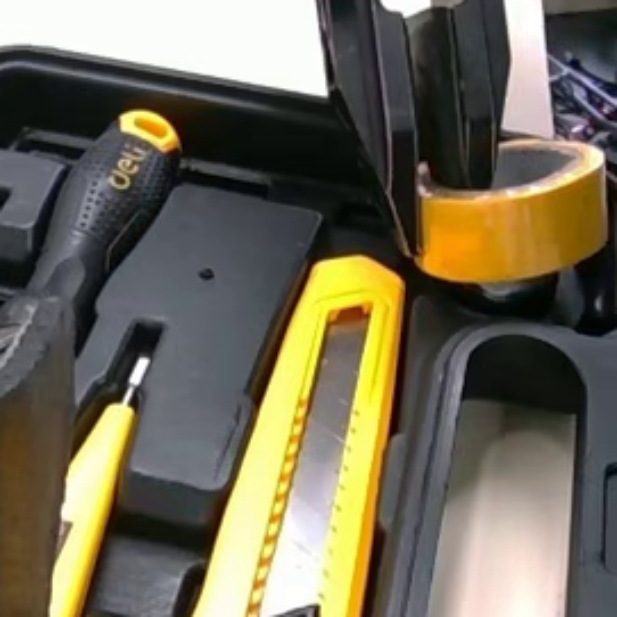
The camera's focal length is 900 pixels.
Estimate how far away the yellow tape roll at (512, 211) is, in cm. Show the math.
Real span ≈ 4.2 cm
Edge pixels: (422, 211), (606, 211)
Apparent span = 606 − 422 = 184 px
Depth = focal length × real span / apparent span = 900 × 4.2 / 184 = 20.5 cm
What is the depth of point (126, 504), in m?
0.18
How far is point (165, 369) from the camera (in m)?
0.20
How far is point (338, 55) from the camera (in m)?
0.19
